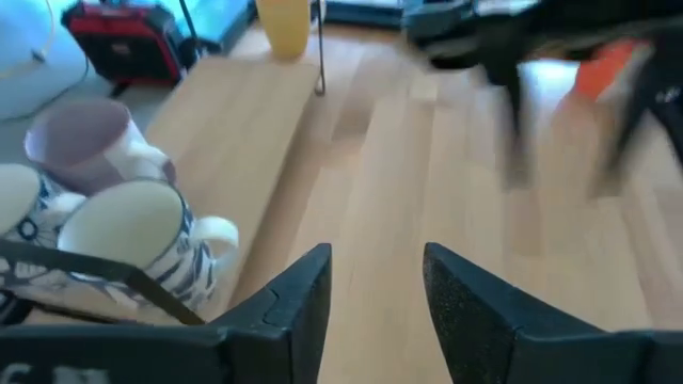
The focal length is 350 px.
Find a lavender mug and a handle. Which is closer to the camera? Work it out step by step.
Lavender mug: at (86, 145), depth: about 33.1 cm
Handle: at (215, 228), depth: about 25.0 cm
Compare the depths: 25.0 < 33.1
Closer: handle
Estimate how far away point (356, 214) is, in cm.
42.2
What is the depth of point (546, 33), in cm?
18.3
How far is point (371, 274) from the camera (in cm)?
37.6
